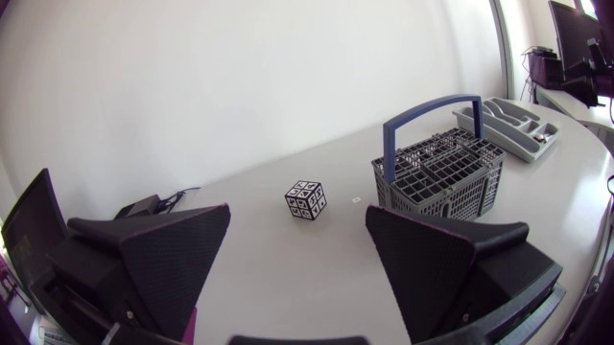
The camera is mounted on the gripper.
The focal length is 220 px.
width of the marker-patterned cube seen at [305, 199] less than 50 mm?
Answer: nope
Toward the marker-patterned cube seen at [305, 199]: must the basket seen at [437, 181] shift left or right in the frame?
Answer: left
Which is true of the marker-patterned cube seen at [305, 199] compared with the basket seen at [437, 181]: it is farther from the camera, or it is closer to the camera?
Answer: farther
